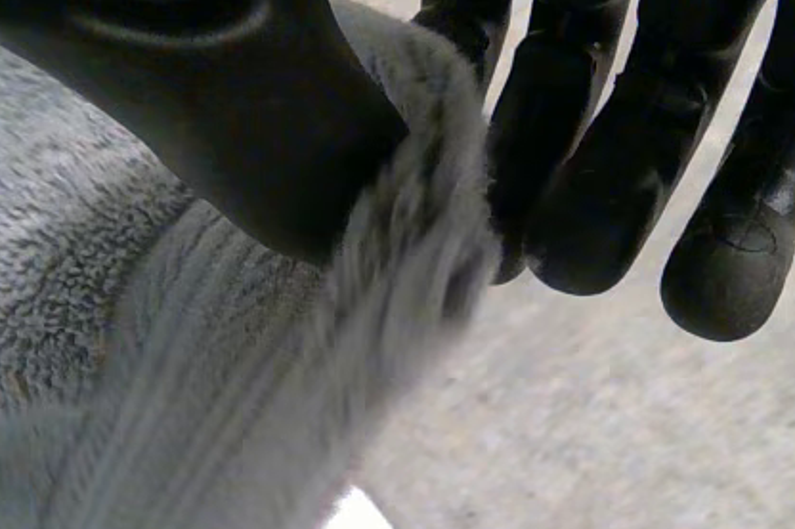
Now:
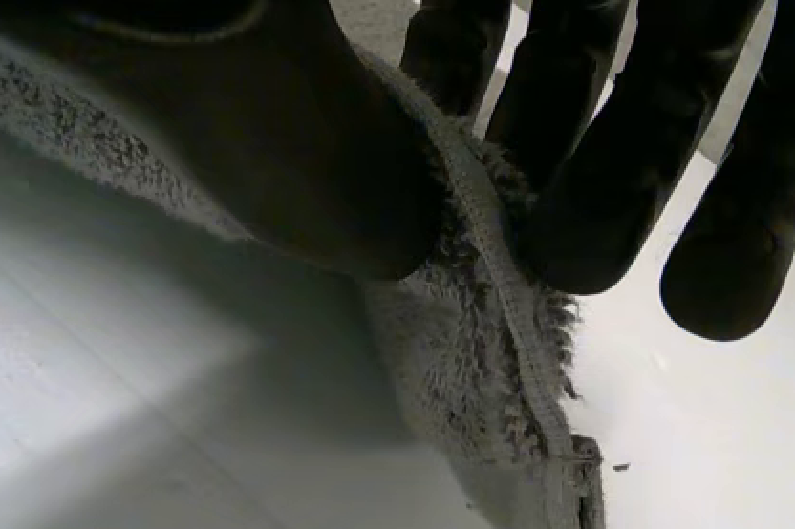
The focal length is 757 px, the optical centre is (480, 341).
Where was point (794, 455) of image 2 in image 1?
out of view
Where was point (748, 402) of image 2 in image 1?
out of view
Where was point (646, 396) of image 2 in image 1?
out of view
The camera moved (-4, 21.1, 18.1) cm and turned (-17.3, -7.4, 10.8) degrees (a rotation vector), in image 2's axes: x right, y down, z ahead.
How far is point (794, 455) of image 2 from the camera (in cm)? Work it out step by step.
In image 1: out of view, so can't triangulate
Depth ≈ 30.8 cm
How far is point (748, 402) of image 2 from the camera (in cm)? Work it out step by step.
In image 1: out of view, so can't triangulate
Depth ≈ 32.2 cm
